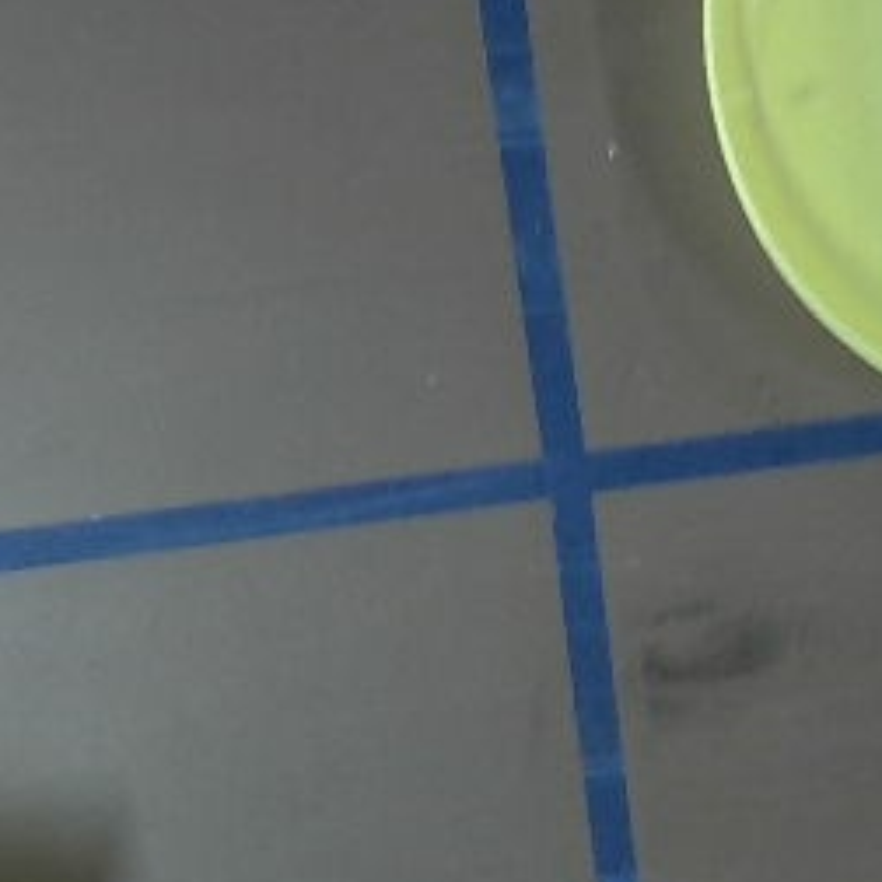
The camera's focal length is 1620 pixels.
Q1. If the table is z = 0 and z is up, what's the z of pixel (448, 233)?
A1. Approx. 0.0 centimeters

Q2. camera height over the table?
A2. Approx. 36.2 centimeters

